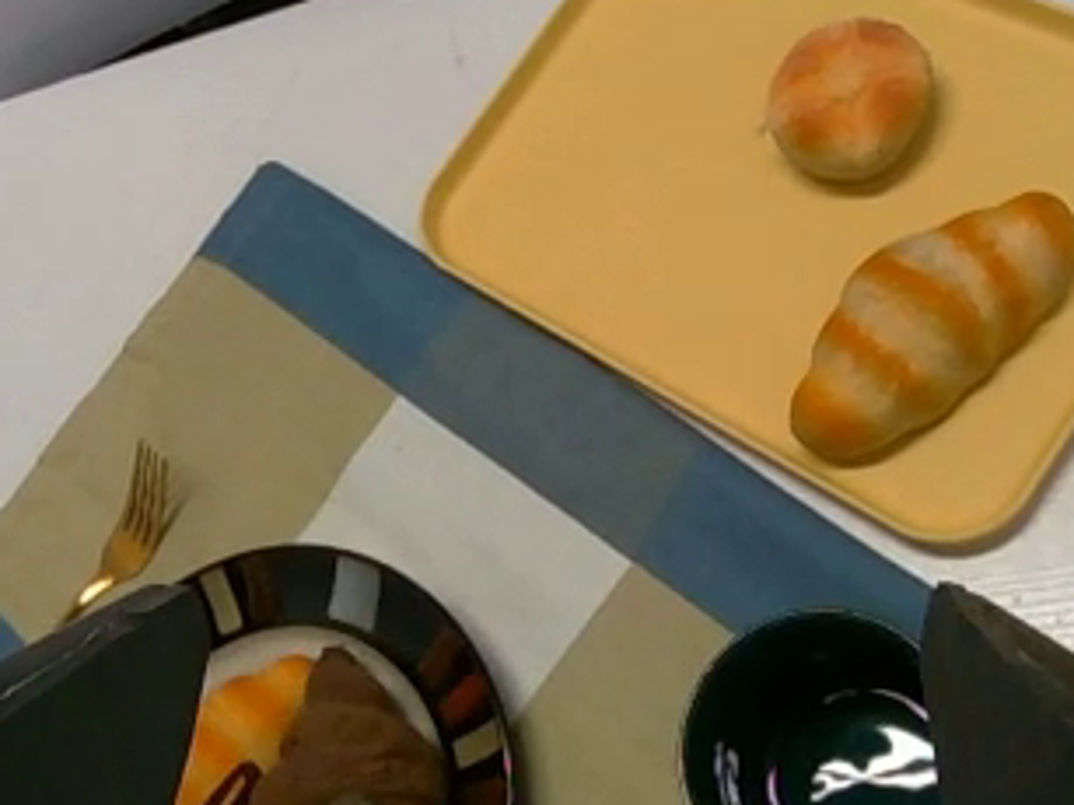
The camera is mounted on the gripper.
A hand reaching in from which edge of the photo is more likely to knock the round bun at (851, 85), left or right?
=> Right.
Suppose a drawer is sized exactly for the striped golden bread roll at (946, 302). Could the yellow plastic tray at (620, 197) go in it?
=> No.
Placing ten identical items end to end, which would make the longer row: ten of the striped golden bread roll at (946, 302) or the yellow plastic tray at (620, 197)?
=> The yellow plastic tray.
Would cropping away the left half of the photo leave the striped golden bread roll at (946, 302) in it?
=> Yes.
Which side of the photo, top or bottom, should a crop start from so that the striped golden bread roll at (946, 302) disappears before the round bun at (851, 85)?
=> Bottom.
